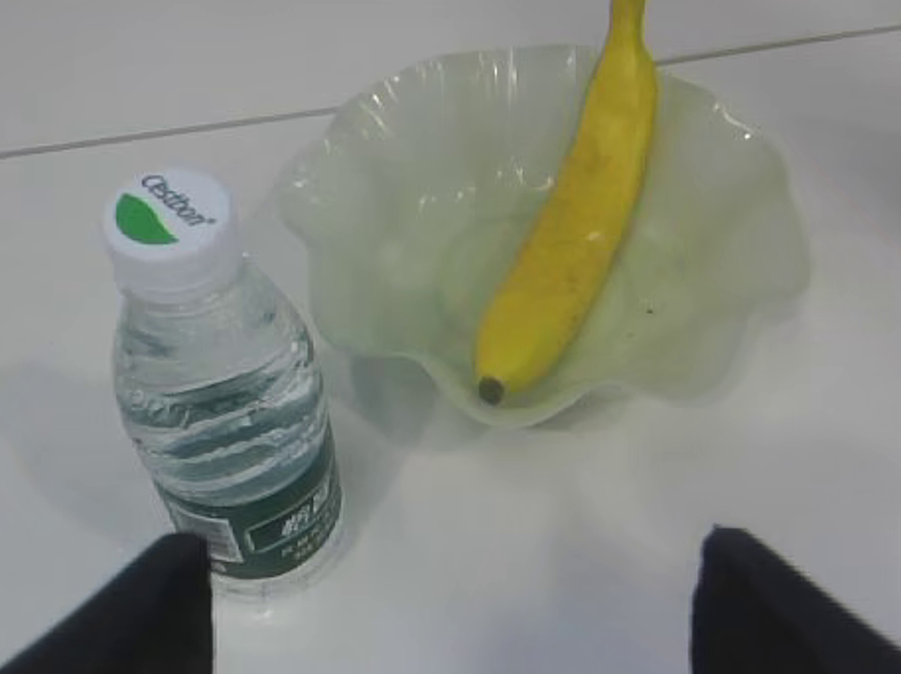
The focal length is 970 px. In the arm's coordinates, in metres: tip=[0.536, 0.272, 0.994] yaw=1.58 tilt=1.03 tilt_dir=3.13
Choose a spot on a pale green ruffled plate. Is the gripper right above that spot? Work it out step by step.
Pale green ruffled plate: at (718, 259)
Going straight down, the gripper lands: below the image
Error right in the image: about 0.127 m
Error up in the image: about 0.244 m
Image right, in the arm's axes = (cos(yaw), sin(yaw)) = (cos(1.58), sin(1.58)) = (-0.009, 1.000)
Image up, in the arm's axes = (-sin(yaw), cos(yaw)) = (-1.000, -0.009)
Move = error right * image right + error up * image up = 0.127 * (-0.009, 1.000) + 0.244 * (-1.000, -0.009) = (-0.245, 0.125) m
Goal = tip + move = (0.536, 0.272) + (-0.245, 0.125) = (0.291, 0.397) m
Length of the move = sqrt((-0.245)^2 + 0.125^2) = 0.275 m
Lined up (within 0.02 m)? 0.275 >= 0.02, so no
